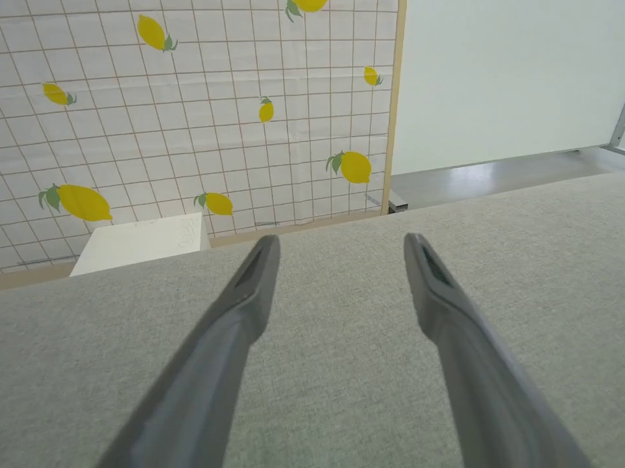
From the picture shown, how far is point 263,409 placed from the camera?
0.143 meters

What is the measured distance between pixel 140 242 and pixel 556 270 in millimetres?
693

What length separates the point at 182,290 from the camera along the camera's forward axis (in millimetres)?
220

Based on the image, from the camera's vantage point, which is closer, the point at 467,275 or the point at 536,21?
the point at 467,275

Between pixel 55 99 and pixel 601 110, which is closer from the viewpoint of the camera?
pixel 55 99

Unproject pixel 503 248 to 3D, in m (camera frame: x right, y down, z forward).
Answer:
(0.148, 0.011, 0.242)

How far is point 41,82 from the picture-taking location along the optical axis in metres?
0.549

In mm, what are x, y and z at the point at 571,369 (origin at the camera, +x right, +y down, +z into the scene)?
(126, 67, 149)

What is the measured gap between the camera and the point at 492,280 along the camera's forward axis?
8.23 inches

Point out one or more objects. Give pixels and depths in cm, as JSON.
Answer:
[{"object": "plain white panel", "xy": [519, 78], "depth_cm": 100.0}]

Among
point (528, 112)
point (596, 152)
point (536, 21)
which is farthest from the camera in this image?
point (596, 152)

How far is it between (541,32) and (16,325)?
135.2cm

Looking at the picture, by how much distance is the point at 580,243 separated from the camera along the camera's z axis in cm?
24.0

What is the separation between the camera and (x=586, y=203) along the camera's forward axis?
30.3 centimetres

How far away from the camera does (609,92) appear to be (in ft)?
3.734

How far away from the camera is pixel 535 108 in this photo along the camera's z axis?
108.1cm

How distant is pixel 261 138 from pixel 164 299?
551 millimetres

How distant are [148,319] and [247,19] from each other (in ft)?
1.931
